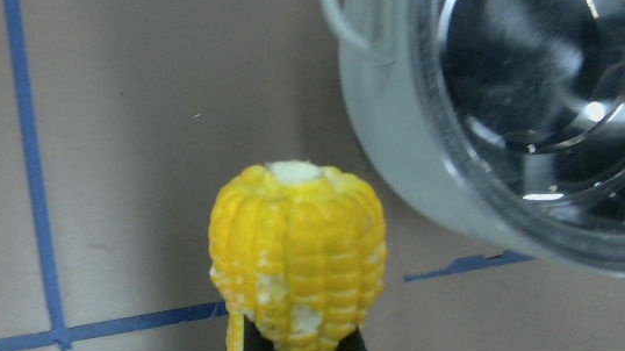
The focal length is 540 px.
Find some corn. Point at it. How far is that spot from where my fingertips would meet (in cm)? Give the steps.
Where the fingertips would meet: pixel (298, 347), depth ≈ 16.0 cm
Corn: pixel (297, 251), depth ≈ 13.3 cm
Ahead = object depth − fingertip depth = 13.3 − 16.0 = -2.7 cm
Right of the fingertips ≈ -0.2 cm
Down from the fingertips ≈ -3.3 cm
Total distance = √(ahead² + right² + down²) = √((-2.7)² + (-0.2)² + (-3.3)²) = 4.3 cm
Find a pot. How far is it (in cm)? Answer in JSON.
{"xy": [479, 23], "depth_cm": 33.6}
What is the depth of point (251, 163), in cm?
36.7
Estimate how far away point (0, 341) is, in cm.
35.8
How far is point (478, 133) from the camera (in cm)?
34.0
